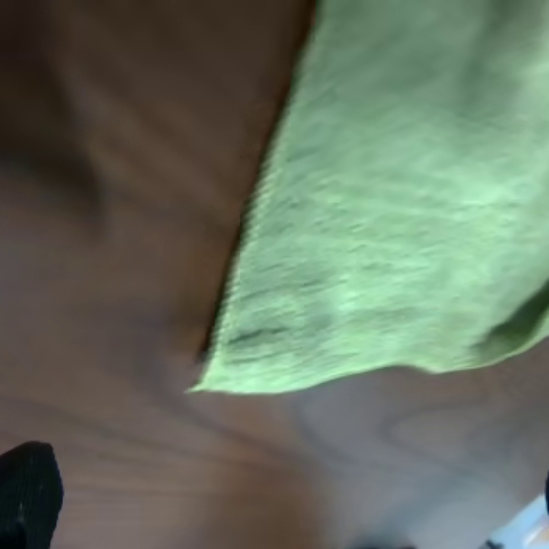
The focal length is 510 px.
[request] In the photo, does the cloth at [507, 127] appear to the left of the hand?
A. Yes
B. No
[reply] B
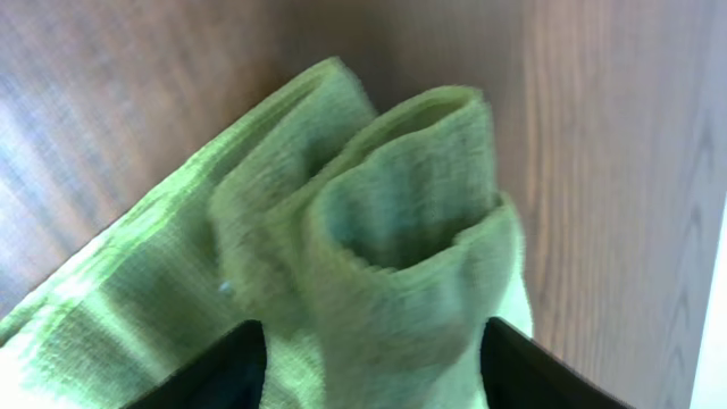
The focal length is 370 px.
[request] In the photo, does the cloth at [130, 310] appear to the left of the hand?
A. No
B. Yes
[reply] B
